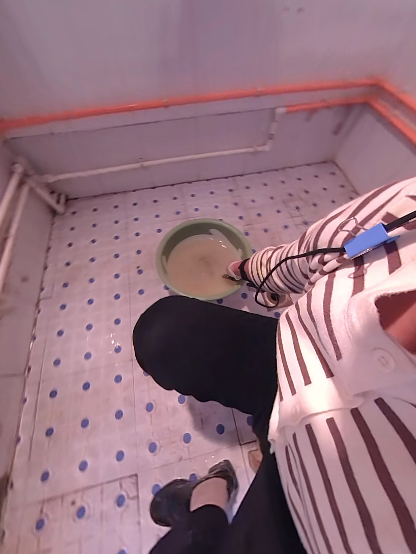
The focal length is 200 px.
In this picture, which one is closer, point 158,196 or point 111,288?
point 111,288

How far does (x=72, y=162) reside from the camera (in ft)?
3.075

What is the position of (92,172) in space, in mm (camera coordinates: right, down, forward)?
(-526, -473, 905)

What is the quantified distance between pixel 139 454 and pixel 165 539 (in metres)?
0.227

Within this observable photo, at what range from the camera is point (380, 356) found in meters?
0.122

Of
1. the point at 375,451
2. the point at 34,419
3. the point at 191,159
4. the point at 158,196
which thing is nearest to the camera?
the point at 375,451

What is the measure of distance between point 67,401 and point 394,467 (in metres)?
0.821

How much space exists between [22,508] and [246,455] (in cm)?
62.5

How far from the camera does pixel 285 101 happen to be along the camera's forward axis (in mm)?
830

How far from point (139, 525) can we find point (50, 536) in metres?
0.223

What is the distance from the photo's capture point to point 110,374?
2.226 ft

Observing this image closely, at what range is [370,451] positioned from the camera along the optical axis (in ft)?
0.440

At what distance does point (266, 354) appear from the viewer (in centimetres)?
35.0

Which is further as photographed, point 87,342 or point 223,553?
point 87,342

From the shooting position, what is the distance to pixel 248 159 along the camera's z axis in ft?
3.464

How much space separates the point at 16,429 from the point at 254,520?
725mm

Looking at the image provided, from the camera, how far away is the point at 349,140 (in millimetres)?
1092

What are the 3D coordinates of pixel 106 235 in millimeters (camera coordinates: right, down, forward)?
(-485, -199, 955)

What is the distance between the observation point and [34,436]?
60.5 centimetres

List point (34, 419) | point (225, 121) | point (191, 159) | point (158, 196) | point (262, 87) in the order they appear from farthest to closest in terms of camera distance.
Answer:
1. point (158, 196)
2. point (191, 159)
3. point (225, 121)
4. point (262, 87)
5. point (34, 419)

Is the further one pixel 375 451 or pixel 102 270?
pixel 102 270

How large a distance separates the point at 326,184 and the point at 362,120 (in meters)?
0.323

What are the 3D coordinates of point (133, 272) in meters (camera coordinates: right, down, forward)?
(-0.322, -0.019, 0.862)
